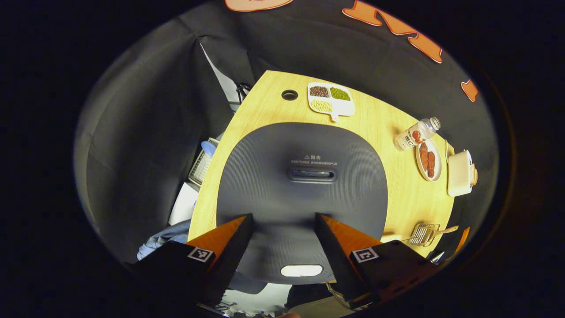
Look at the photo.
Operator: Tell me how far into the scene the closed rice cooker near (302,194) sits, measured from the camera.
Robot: 14.7 centimeters
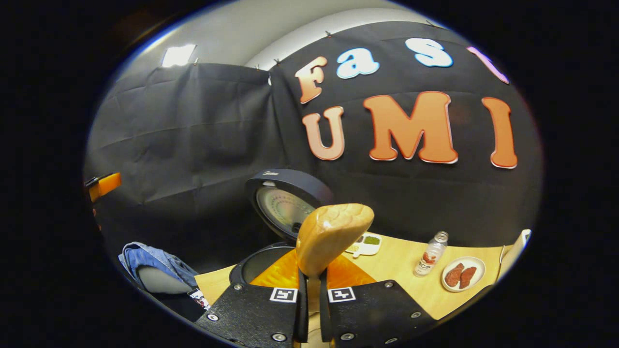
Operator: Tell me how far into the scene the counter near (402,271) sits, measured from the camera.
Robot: 34.7 centimeters
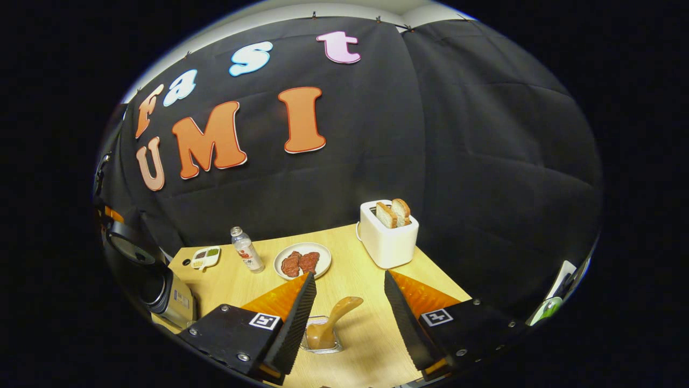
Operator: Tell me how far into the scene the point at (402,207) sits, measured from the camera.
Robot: 44.0 centimeters
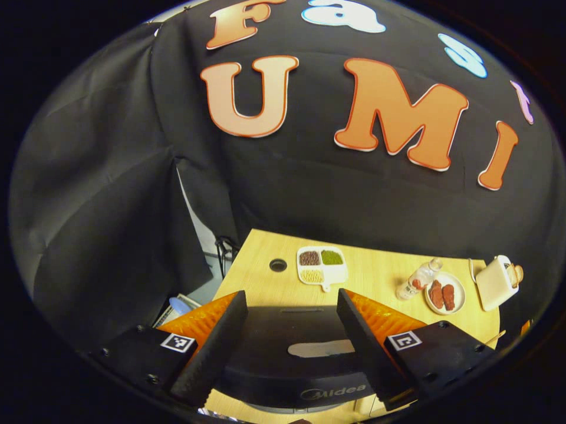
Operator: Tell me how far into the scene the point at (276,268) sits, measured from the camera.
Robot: 57.2 centimeters
